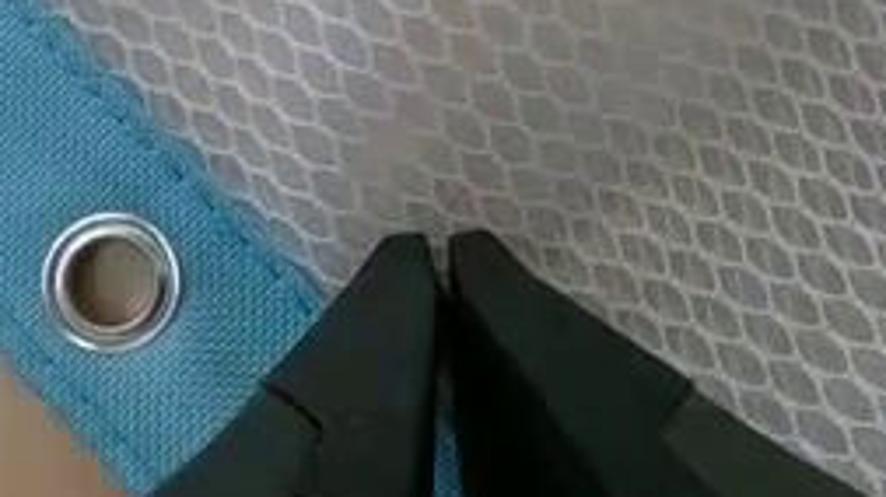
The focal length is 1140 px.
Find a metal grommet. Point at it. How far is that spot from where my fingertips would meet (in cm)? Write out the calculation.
Where the fingertips would meet: at (436, 291), depth ~ 11.0 cm
Metal grommet: at (106, 271), depth ~ 10.7 cm
Ahead = object depth - fingertip depth = 10.7 - 11.0 = -0.3 cm
Right of the fingertips ~ -3.1 cm
Down from the fingertips ~ -0.2 cm
Distance = sqrt(ahead**2 + right**2 + down**2) = sqrt((-0.3)**2 + (-3.1)**2 + (-0.2)**2) = 3.1 cm
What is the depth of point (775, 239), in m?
0.101
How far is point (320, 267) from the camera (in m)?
0.108
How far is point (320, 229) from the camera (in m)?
0.108
